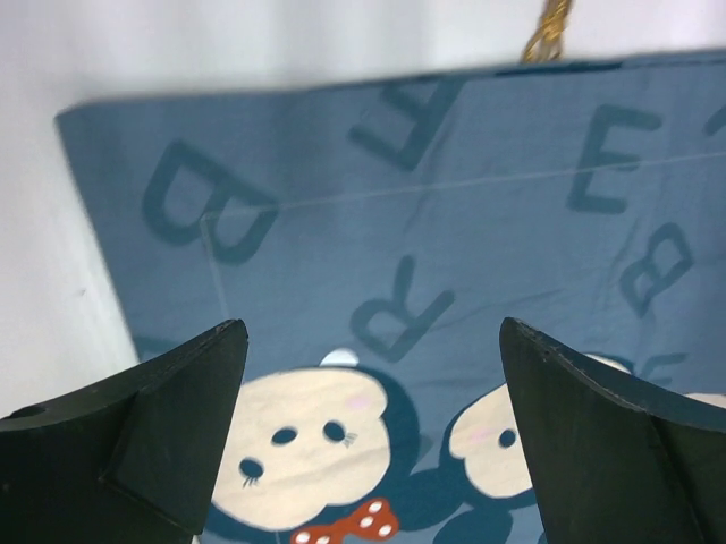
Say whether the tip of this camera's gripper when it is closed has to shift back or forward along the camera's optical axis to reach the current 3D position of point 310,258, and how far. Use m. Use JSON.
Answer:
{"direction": "forward", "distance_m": 0.078}

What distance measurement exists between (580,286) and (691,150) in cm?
9.8

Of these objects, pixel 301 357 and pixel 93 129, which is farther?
pixel 301 357

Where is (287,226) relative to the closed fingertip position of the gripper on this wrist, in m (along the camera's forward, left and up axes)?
(0.068, 0.041, 0.042)

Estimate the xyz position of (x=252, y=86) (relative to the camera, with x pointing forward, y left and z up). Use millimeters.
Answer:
(188, 50, 80)

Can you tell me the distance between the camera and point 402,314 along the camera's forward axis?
254mm

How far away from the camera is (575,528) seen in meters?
0.094

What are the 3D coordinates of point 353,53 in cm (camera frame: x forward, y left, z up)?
(19.2, 0.7, 9.6)

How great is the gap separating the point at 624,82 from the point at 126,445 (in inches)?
10.33

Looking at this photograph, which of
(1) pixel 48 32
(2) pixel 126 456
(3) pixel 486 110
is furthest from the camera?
(3) pixel 486 110

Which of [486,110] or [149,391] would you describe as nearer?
[149,391]

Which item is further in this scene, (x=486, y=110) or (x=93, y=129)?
(x=486, y=110)

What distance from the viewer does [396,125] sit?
8.21 inches

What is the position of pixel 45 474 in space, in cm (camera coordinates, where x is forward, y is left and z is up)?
(6.0, 4.4, -2.8)

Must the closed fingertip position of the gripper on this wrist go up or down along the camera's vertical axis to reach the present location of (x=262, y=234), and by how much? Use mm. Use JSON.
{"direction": "up", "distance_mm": 38}

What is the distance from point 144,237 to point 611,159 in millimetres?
246

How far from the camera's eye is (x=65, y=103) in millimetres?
176

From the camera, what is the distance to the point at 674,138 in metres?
0.247

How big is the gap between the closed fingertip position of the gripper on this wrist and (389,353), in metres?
0.118

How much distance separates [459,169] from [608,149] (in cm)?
8.7

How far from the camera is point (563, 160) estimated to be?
236mm

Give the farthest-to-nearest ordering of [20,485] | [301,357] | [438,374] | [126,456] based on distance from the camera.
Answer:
[438,374], [301,357], [126,456], [20,485]

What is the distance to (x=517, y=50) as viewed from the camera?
208 millimetres

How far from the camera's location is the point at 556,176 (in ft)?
0.786

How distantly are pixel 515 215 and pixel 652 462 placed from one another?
7.50 inches

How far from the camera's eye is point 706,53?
23.0cm
